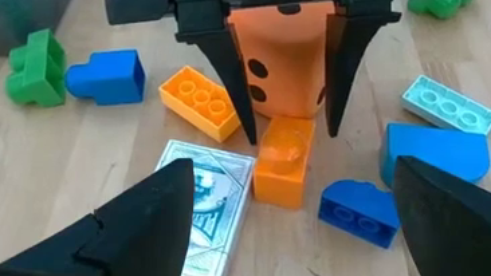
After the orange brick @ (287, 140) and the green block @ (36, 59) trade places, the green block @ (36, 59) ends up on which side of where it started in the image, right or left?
right

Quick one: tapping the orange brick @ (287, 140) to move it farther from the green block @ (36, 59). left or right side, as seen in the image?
left

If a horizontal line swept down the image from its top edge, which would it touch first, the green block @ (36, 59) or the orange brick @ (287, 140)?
the green block

